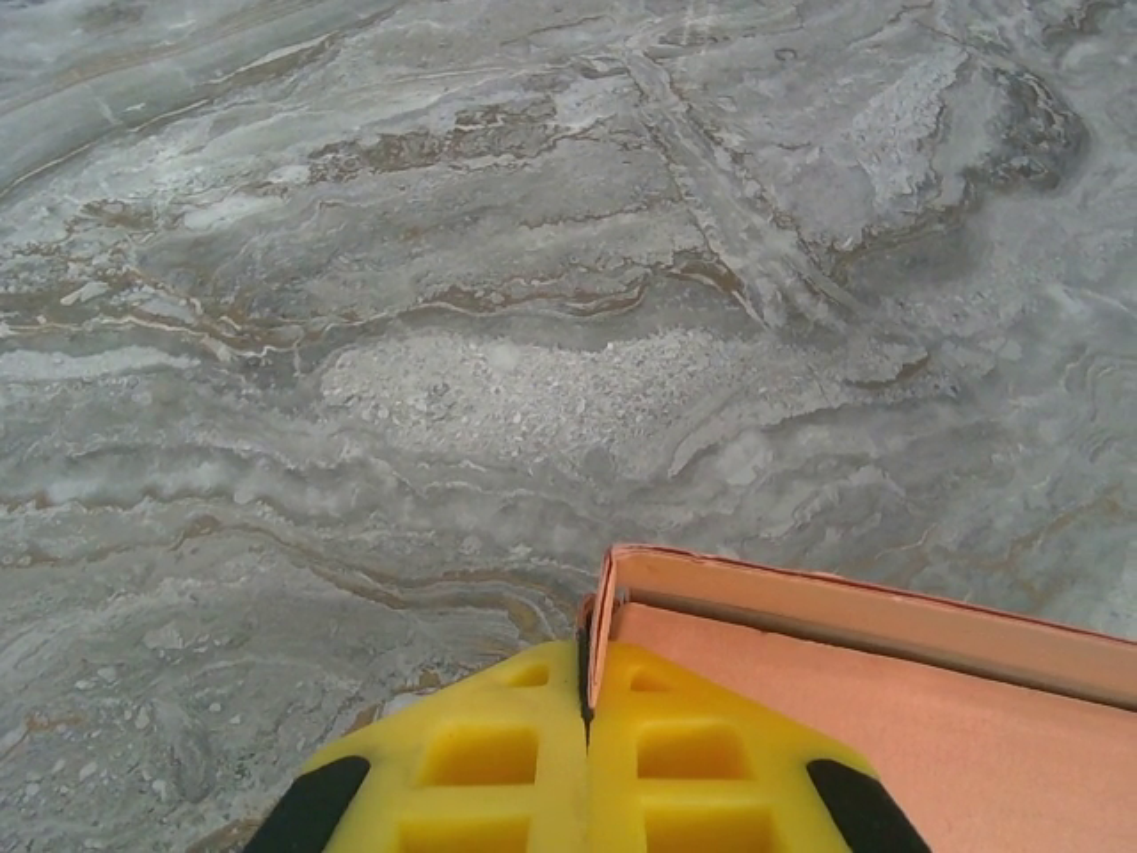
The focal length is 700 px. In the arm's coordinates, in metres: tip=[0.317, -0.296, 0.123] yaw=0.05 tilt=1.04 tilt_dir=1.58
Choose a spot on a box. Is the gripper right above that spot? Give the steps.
Box: pixel (889, 685)
Spot straight below the gripper: (557, 789)
Gap right in the picture ≈ 0.043 m
Gap up in the picture ≈ 0.002 m
Picture right, in the arm's axes = (cos(yaw), sin(yaw)) = (cos(0.05), sin(0.05)) = (0.999, 0.050)
Picture up, in the arm's axes = (-sin(yaw), cos(yaw)) = (-0.050, 0.999)
Move = gap right × picture right + gap up × picture up = 0.043 × (0.999, 0.050) + 0.002 × (-0.050, 0.999) = (0.043, 0.004) m
Goal = tip + move = (0.317, -0.296) + (0.043, 0.004) = (0.360, -0.292) m
Length of the move = √(0.043² + 0.004²) = 0.043 m
Lined up (within 0.02 m)? 0.043 ≥ 0.02, so no
